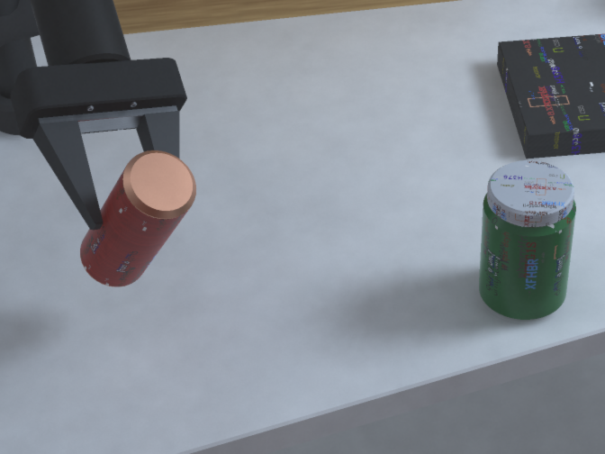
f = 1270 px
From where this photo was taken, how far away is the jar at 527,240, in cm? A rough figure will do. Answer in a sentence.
The distance between the lens and the jar at 527,240 is 95 cm.
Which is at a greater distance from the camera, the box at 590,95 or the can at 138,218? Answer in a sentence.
From the camera's viewpoint, the farther of the box at 590,95 and the can at 138,218 is the box.
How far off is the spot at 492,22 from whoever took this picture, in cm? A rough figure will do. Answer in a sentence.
The z-distance from the camera to the spot at 492,22 is 133 cm.
